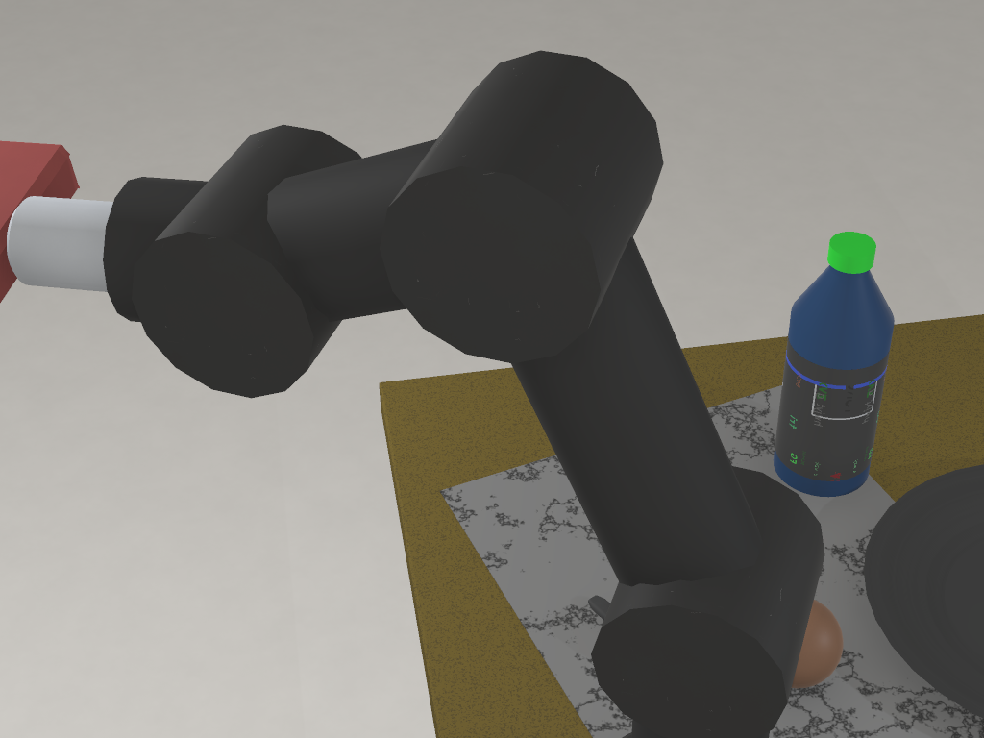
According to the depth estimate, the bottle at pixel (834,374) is 1073 millimeters from the camera.
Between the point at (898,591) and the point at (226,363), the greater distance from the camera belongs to the point at (898,591).
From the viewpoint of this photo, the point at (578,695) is 1002 millimeters away.
